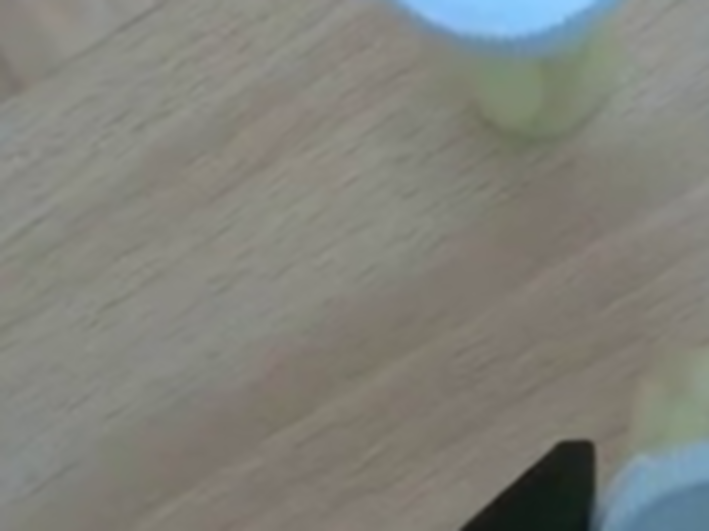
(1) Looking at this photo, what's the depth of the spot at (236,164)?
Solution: about 15.6 centimetres
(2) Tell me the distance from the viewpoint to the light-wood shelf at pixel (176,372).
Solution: about 15.5 centimetres
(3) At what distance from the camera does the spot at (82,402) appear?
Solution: about 15.8 centimetres
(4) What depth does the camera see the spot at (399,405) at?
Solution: about 14.7 centimetres
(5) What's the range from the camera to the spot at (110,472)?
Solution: about 15.6 centimetres
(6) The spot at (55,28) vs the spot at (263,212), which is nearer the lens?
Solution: the spot at (263,212)
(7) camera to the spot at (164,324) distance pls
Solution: about 15.6 centimetres
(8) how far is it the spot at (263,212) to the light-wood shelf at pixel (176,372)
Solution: about 2.7 centimetres
